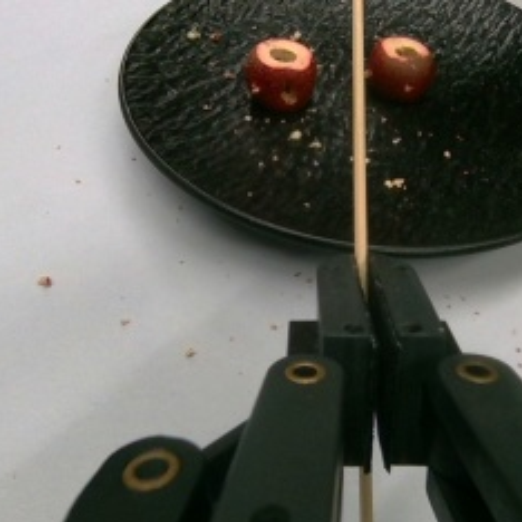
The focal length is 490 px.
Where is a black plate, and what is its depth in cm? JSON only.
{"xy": [503, 150], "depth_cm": 19.7}
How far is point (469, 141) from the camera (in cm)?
20.2
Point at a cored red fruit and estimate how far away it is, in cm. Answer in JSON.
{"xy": [282, 61], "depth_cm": 20.5}
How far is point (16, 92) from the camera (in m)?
0.219
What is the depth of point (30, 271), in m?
0.162
